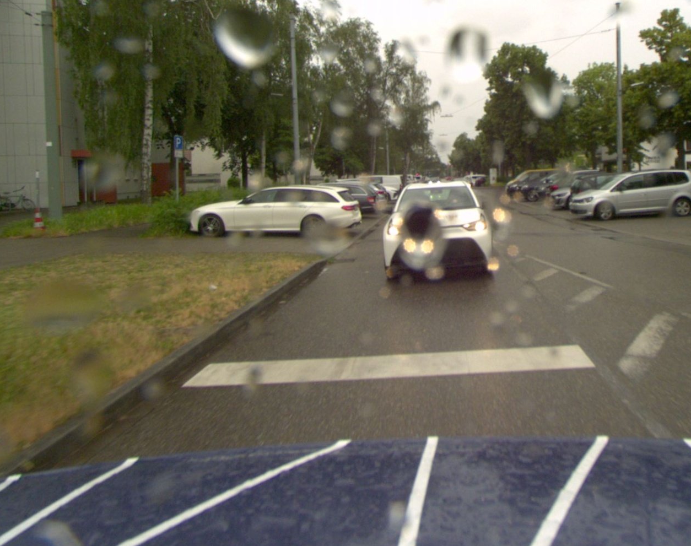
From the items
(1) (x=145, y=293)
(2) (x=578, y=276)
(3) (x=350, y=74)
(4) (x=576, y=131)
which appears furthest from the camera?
(4) (x=576, y=131)

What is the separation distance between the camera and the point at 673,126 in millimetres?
26499

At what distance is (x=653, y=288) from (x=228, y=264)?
311 inches

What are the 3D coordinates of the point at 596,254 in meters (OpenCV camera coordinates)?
(5.28, -0.32, 9.81)

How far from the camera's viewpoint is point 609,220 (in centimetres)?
1551

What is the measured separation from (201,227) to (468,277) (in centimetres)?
929

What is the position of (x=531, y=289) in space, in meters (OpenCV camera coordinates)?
(2.77, 0.26, 7.13)

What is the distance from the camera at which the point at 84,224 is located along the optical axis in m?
17.0

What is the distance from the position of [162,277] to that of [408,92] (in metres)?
50.8

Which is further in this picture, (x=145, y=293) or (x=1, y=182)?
(x=1, y=182)

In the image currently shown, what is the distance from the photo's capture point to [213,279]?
9.15m

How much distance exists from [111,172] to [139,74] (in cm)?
1331

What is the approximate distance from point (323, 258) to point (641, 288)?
6.90 metres

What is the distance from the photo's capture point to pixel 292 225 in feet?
47.9

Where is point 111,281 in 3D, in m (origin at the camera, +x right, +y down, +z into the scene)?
(-3.86, 0.05, 9.60)

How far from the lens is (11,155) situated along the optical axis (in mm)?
26138

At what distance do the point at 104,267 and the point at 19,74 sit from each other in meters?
20.0

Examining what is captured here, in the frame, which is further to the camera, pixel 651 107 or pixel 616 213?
pixel 651 107

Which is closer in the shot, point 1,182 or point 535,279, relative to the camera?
point 535,279

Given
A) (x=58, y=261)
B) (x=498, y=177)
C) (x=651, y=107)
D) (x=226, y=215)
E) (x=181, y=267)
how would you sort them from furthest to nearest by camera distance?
(x=498, y=177) → (x=651, y=107) → (x=226, y=215) → (x=58, y=261) → (x=181, y=267)

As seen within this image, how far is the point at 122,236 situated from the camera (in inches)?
629

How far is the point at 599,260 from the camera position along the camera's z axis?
361 inches

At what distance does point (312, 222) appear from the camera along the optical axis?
1456cm
